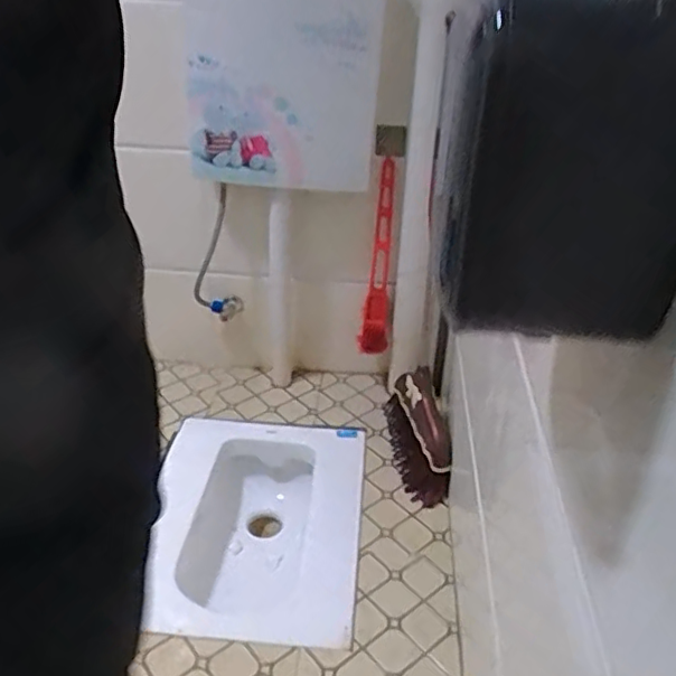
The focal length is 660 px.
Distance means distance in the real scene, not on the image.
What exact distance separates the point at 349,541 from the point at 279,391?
0.48 metres

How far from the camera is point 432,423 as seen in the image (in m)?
1.36

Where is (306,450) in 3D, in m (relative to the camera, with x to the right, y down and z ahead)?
(-0.073, 0.259, 1.527)

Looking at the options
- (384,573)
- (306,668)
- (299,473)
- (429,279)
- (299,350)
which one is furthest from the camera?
(299,350)

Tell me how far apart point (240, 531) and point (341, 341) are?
51.2 cm

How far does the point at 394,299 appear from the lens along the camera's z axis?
4.959 feet

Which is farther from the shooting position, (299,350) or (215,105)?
(299,350)

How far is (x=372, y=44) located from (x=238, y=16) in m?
0.25

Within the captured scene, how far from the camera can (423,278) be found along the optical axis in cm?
138.8

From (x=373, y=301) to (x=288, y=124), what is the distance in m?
0.48

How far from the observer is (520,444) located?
1.29m

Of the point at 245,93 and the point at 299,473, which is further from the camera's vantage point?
the point at 299,473

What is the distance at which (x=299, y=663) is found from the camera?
1.04 meters

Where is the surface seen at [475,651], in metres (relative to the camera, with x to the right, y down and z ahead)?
(0.219, 0.501, 1.059)

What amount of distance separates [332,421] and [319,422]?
0.105ft

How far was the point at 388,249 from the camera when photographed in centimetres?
147.4

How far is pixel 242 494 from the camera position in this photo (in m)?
1.54

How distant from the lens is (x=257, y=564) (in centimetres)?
141.7

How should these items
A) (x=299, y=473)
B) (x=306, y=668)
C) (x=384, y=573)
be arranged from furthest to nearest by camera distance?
1. (x=299, y=473)
2. (x=384, y=573)
3. (x=306, y=668)

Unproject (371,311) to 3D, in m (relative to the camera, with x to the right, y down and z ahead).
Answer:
(0.079, -0.063, 1.582)

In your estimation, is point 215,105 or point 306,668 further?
point 215,105

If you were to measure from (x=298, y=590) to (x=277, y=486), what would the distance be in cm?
29.6

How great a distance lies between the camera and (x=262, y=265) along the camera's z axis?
1.54m
